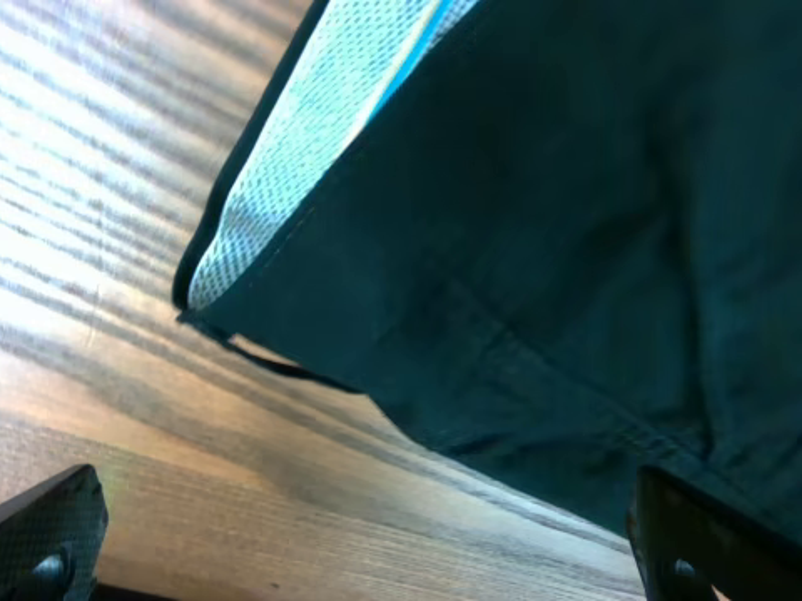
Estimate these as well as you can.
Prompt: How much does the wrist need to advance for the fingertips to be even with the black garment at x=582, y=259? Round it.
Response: 7 centimetres

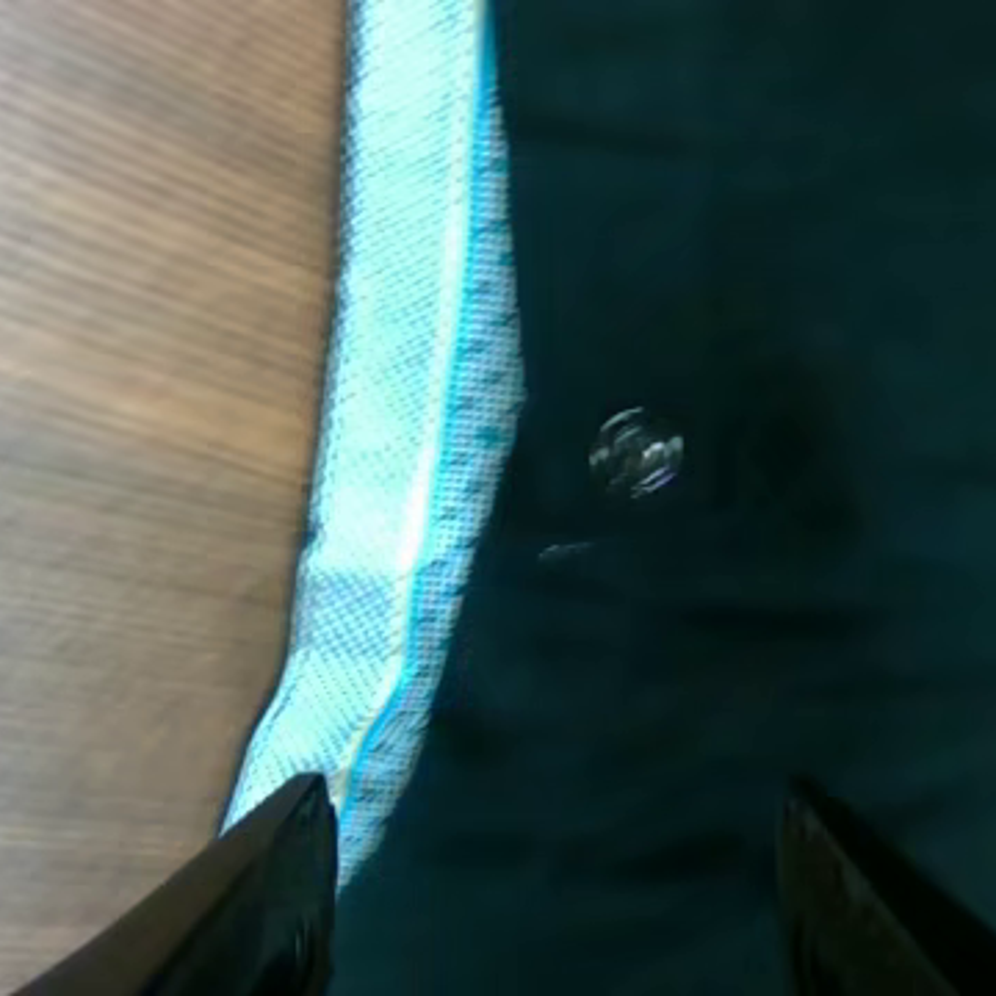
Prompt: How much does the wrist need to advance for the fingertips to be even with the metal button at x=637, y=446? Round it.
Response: 9 centimetres

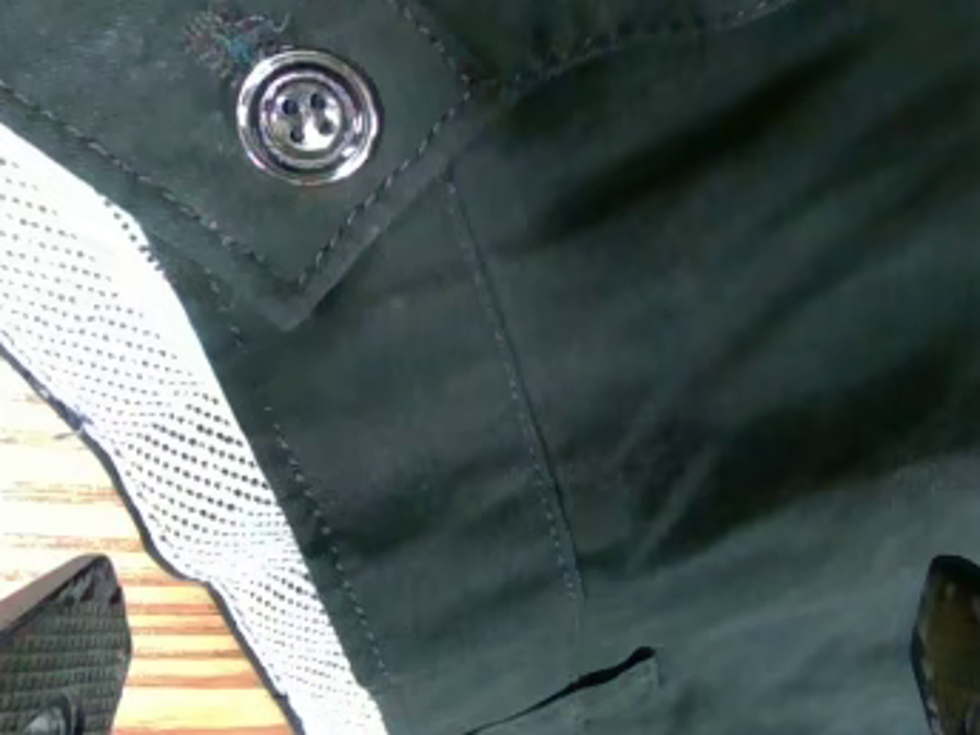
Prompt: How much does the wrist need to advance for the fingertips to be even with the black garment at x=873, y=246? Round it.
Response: 6 centimetres

